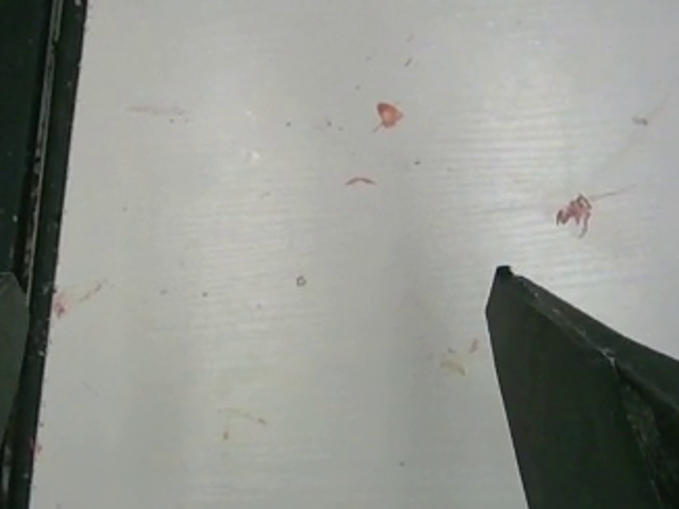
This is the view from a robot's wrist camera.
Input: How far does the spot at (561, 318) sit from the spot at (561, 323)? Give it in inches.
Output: 0.1 inches
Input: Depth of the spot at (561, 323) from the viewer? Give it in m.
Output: 0.120 metres
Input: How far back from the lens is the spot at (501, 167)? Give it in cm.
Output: 35.2 centimetres
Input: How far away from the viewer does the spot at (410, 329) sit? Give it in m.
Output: 0.338 metres
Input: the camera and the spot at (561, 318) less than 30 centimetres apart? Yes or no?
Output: Yes
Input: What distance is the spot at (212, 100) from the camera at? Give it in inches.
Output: 15.3 inches
